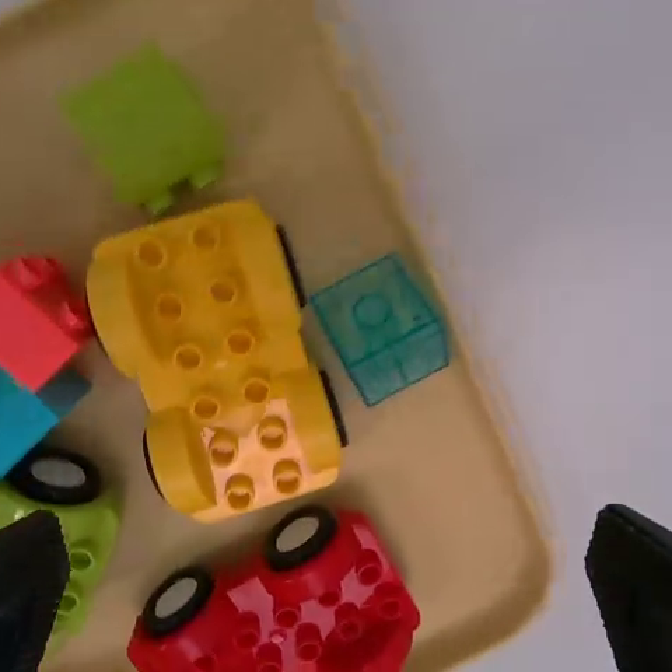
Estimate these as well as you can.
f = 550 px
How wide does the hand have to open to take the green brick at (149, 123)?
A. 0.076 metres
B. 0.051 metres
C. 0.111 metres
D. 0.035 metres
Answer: D
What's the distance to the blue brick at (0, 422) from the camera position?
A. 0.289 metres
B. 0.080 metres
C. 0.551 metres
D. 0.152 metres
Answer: D
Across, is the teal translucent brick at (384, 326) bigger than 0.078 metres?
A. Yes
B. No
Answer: B
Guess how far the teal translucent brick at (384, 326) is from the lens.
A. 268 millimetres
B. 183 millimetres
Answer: B
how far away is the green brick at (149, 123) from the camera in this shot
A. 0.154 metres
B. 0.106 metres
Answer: A
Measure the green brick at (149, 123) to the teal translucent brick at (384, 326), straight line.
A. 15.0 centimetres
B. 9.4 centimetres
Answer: B
